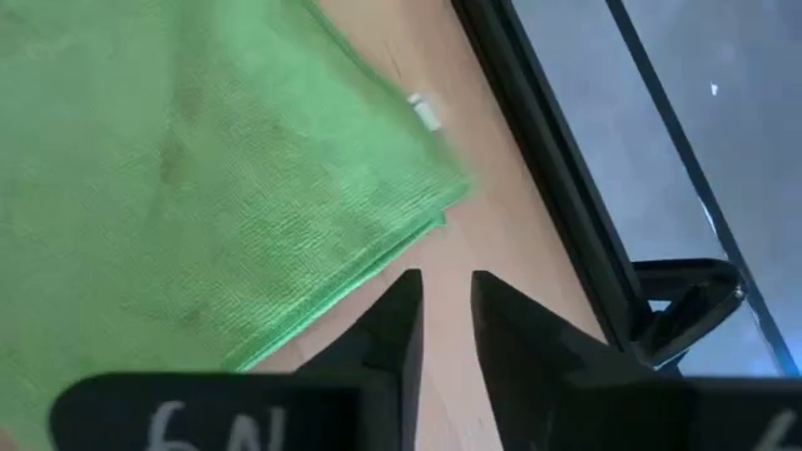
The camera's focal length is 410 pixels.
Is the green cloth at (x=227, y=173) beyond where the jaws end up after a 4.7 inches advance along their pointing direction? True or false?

False.

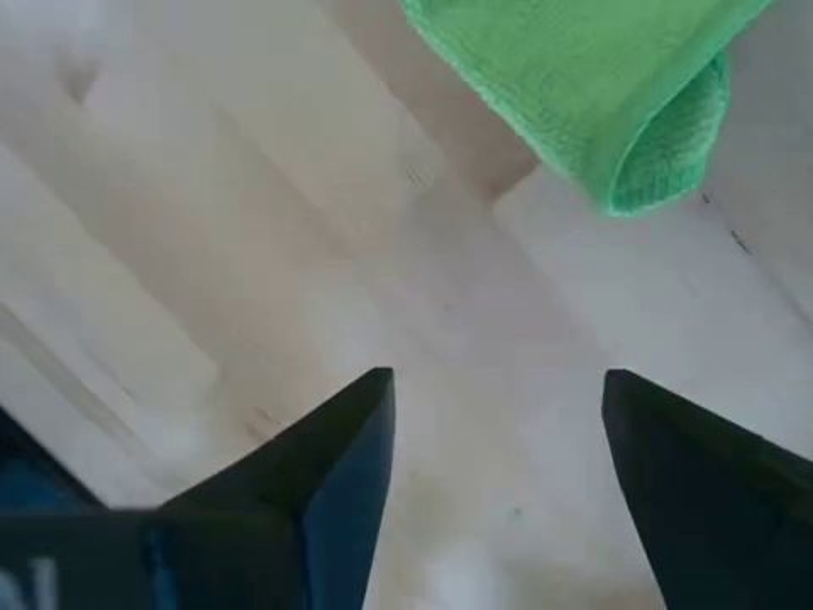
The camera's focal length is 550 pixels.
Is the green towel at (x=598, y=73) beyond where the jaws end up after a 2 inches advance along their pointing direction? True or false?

False.

